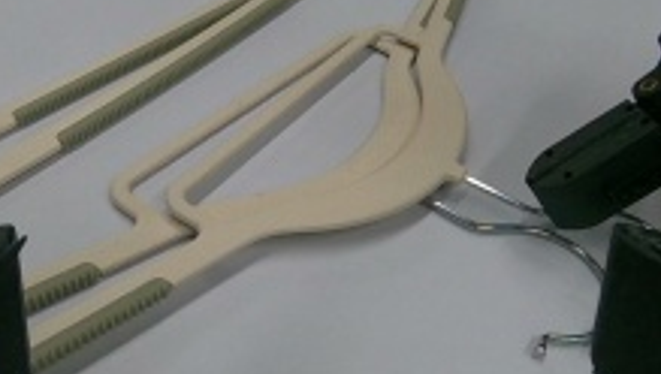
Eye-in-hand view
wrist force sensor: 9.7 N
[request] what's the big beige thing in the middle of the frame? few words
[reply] plastic clothes hangers
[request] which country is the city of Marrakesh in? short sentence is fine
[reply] Marrakesh is in Morocco.
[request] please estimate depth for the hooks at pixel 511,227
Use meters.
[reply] 0.233 m
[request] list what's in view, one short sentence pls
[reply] Beige plastic hangers with ribbed green-grey grips and metal hooks on a pale surface, plus dark gripper parts at the edges.
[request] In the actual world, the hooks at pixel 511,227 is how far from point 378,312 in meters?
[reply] 0.064 m
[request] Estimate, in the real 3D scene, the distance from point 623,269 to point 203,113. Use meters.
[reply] 0.185 m
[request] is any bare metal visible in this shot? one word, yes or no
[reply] Yes
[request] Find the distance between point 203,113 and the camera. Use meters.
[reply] 0.251 m
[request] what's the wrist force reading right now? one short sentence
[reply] The wrist force sensor reads 9.7 N.
